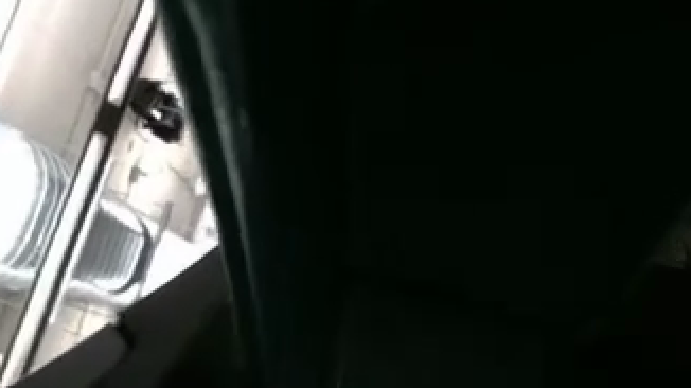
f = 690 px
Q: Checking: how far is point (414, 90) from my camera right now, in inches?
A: 2.1 inches or so.
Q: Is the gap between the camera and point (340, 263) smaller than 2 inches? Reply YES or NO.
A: NO
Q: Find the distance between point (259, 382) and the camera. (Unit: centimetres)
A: Somewhere near 8.9 centimetres.
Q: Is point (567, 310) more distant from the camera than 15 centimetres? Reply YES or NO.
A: NO
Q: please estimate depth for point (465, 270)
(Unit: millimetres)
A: 69 millimetres.
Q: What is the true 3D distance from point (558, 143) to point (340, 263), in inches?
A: The distance is about 1.0 inches.
